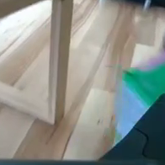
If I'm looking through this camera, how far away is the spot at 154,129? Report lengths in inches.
2.8 inches
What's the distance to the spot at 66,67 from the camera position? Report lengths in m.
0.274 metres
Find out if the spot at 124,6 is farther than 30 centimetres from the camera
yes
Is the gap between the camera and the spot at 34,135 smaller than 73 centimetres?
yes
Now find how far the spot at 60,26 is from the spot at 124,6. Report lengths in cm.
39.2 centimetres
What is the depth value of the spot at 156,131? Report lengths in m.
0.070 metres
